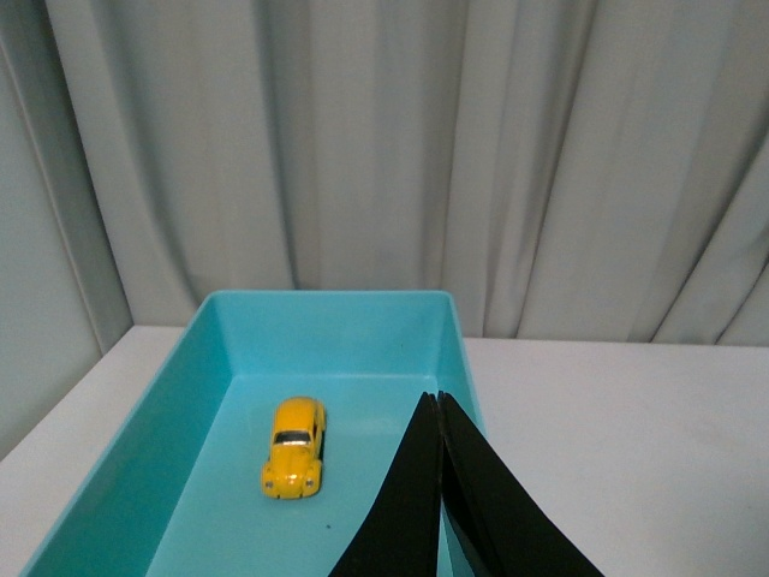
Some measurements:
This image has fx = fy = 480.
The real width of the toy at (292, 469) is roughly 40 millimetres.
